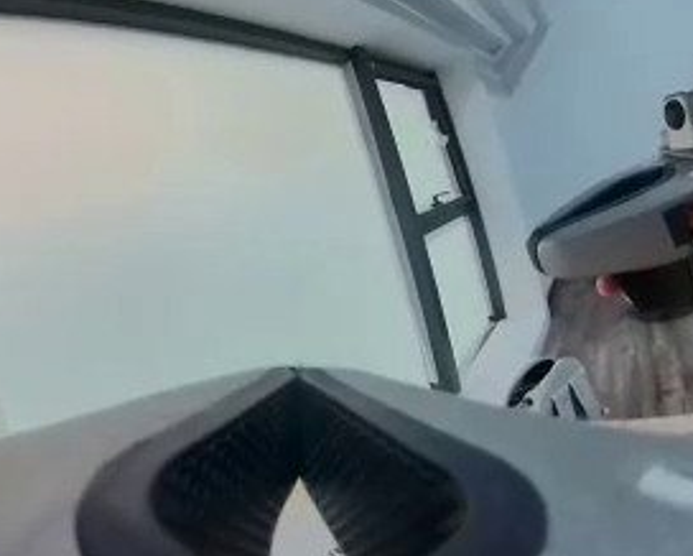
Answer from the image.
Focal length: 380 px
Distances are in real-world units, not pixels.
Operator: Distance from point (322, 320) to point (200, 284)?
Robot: 48 cm
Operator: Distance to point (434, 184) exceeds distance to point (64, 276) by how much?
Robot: 137 cm
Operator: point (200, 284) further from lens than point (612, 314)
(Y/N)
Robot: N
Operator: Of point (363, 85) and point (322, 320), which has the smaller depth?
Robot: point (322, 320)
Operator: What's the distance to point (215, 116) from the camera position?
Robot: 101 cm
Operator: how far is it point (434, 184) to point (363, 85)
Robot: 73 cm
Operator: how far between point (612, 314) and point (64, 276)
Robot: 272 cm
